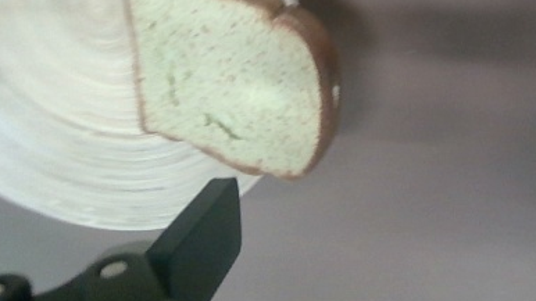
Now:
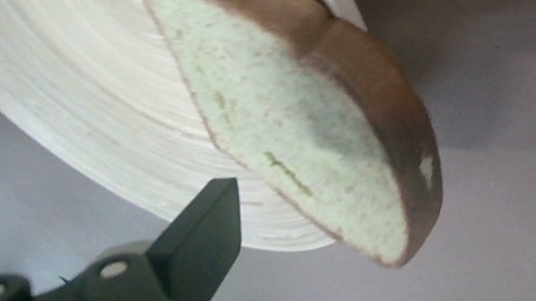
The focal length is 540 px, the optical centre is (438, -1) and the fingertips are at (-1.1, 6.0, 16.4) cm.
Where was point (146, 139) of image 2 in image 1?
[52, 140]
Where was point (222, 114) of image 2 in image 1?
[169, 90]
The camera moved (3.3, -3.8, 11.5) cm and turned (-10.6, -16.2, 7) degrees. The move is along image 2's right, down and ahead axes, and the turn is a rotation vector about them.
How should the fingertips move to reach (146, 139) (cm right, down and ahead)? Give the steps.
Match in image 1: (52, 140)
Lens distortion: small
Without the rotation = (52, 140) rotated by (10.6, 16.2, -7) degrees = (267, 55)
Shift in x = 267 - 146 = 121 px
Pixels from centre = 267 - 438 = -171 px
Depth = (focal length × move right - pixels from centre × move ahead) / shift = (540 × 3.3 - (-171) × 11.5) / 121 = (1782 - (-1966.5)) / 121 = 3748.5 / 121 = 31.0 cm
Right of the camera ≈ -17.0 cm
Down from the camera ≈ 8.2 cm
Offset = (right, down, depth) - fingertips = (-17.0, 8.2, 31.0) - (-1.1, 6.0, 16.4) = (-15.9, 2.2, 14.6) cm
Is that point where the fingertips would close? no
